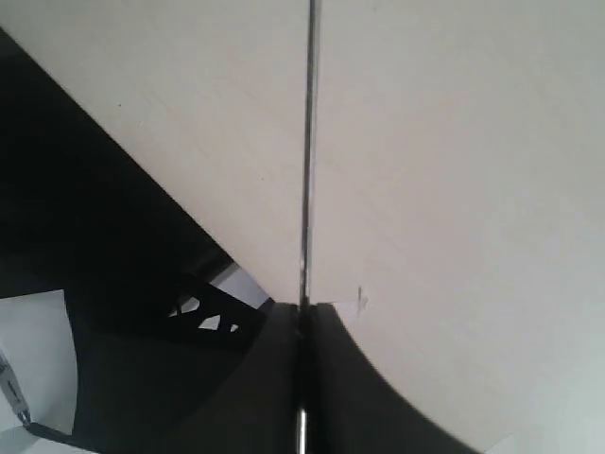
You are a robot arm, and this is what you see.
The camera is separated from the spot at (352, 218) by 0.250 meters.
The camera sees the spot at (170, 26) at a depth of 0.243 meters.
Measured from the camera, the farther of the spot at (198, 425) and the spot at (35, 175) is the spot at (35, 175).
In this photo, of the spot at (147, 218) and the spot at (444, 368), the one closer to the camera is the spot at (444, 368).
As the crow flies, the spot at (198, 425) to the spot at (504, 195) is 0.210 meters.
